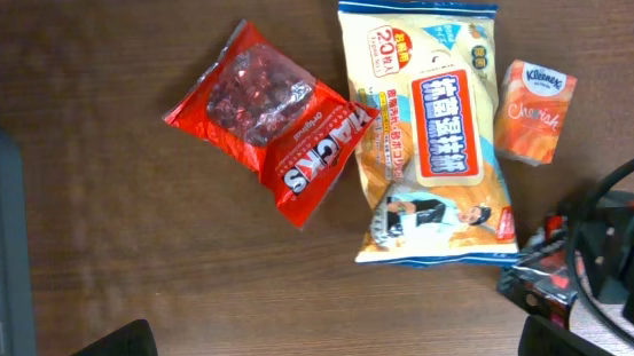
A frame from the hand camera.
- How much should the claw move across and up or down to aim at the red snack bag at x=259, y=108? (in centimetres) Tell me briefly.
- Shift it 6.4 cm left and 1.2 cm up.
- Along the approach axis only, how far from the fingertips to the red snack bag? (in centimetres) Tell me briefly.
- Close to 23.4 cm.
